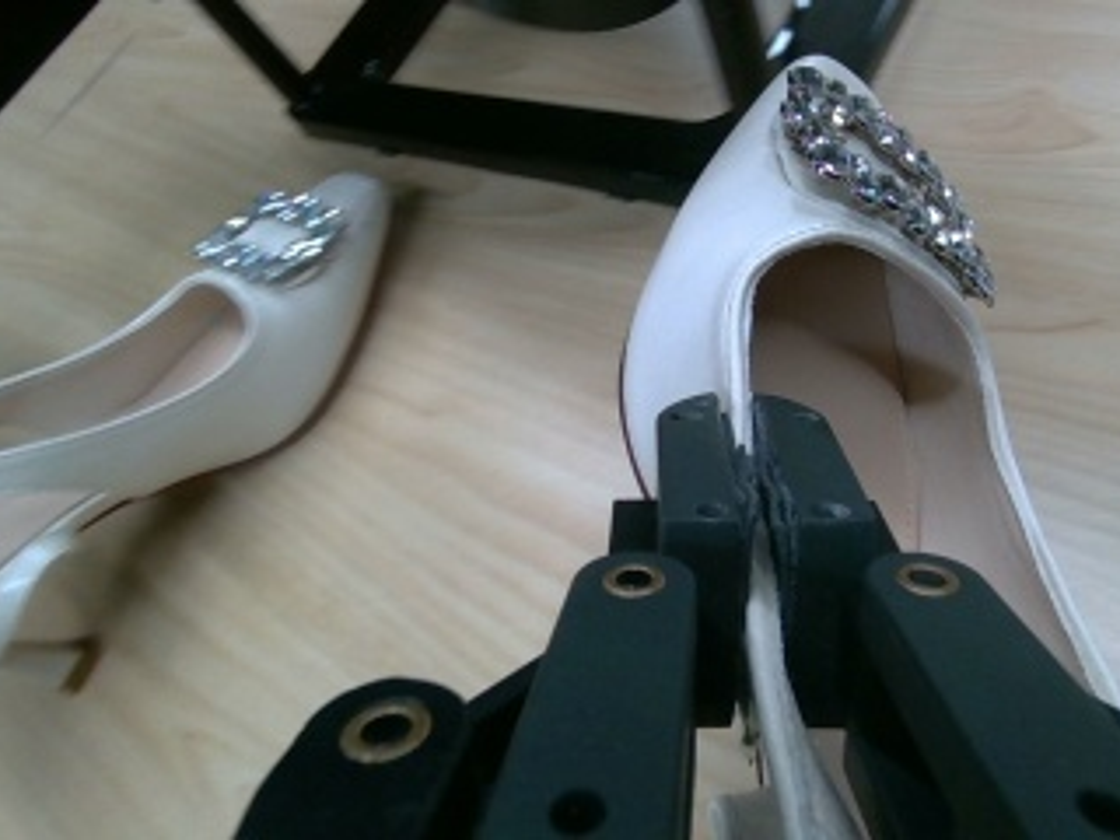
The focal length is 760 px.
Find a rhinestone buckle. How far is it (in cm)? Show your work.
Pixel: (859, 148)
Edges: (789, 81), (992, 284)
Size in pixels = sqrt((992 - 789)**2 + (284 - 81)**2) = 287 px
Actual size ~ 6.1 cm
Distance from the camera = focal length * actual size / size in pixels = 760 * 6.1 / 287 = 16.2 cm
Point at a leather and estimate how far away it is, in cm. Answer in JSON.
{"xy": [148, 421], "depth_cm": 23.3}
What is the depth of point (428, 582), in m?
0.238
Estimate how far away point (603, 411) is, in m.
0.244
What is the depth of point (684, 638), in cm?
6.4
